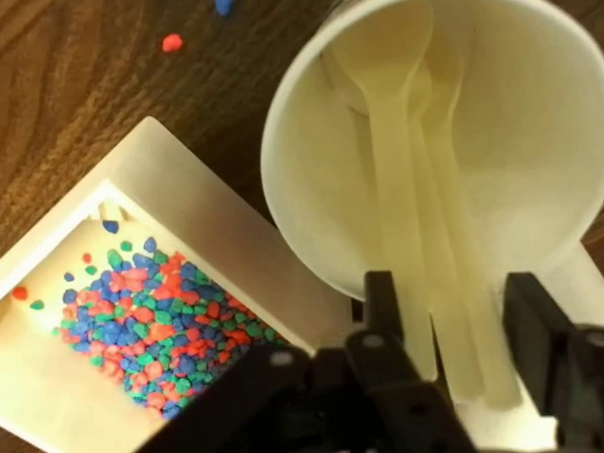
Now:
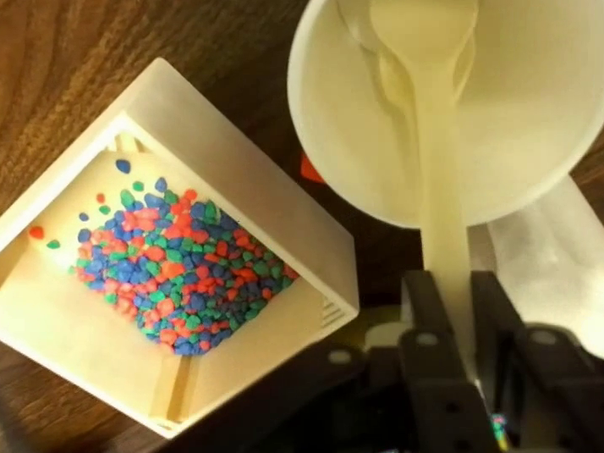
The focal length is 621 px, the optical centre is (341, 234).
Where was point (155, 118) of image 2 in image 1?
[139, 182]
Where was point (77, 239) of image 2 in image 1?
[62, 299]
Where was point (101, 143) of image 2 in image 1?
[85, 210]
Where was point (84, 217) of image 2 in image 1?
[69, 277]
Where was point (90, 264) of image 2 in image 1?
[75, 325]
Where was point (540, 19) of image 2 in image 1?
[547, 90]
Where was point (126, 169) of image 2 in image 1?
[114, 229]
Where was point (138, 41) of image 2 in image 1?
[127, 100]
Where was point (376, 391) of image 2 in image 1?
on the gripper
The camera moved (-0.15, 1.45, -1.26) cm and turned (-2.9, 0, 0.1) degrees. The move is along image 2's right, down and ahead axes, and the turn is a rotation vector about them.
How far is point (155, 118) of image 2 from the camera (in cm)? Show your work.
In image 1: (139, 182)
Lens distortion: small
With the camera's turn undone = (139, 182) rotated by (2.9, 0, -0.1) degrees = (138, 151)
Parallax in y = 151 − 118 = 33 px
Pixels from centre = 151 − 234 = -83 px
Depth = (focal length × move down − pixels from centre × move ahead) ÷ parallax = (621 × 1.45 − (-83) × (-1.26)) ÷ 33 = (900.45 − 104.58) ÷ 33 = 795.87 ÷ 33 = 24.1 cm
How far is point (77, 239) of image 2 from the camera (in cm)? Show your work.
In image 1: (62, 299)
Lens distortion: small
With the camera's turn undone = (62, 299) rotated by (2.9, 0, -0.1) degrees = (63, 268)
Parallax in y = 268 − 239 = 29 px
Pixels from centre = 268 − 234 = 34 px
Depth = (focal length × move down − pixels from centre × move ahead) ÷ parallax = (621 × 1.45 − 34 × (-1.26)) ÷ 29 = (900.45 − (-42.84)) ÷ 29 = 943.29 ÷ 29 = 32.5 cm
